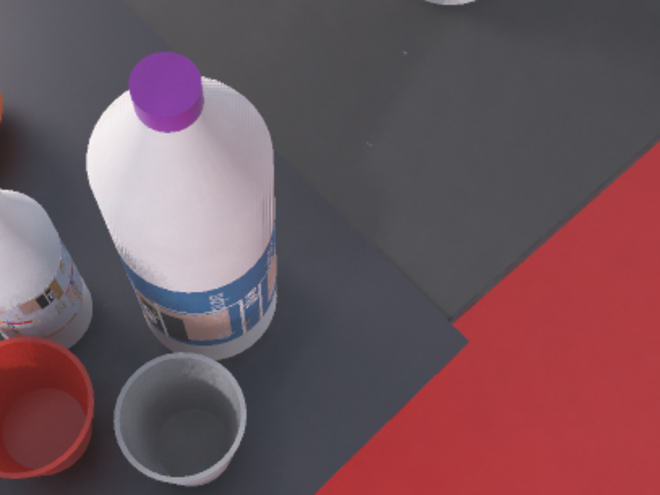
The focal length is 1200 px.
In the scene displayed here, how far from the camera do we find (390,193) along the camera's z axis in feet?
2.704

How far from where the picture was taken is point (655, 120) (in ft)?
2.787

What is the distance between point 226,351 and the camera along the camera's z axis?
0.765 meters

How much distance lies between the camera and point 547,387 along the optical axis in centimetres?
152.7

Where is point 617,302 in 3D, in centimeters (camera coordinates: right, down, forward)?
(38.0, 7.3, 156.7)

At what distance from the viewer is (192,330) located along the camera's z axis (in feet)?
2.323

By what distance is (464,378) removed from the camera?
5.011ft

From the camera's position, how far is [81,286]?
74.8cm

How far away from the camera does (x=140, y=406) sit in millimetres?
706

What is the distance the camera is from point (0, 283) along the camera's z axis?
640 millimetres
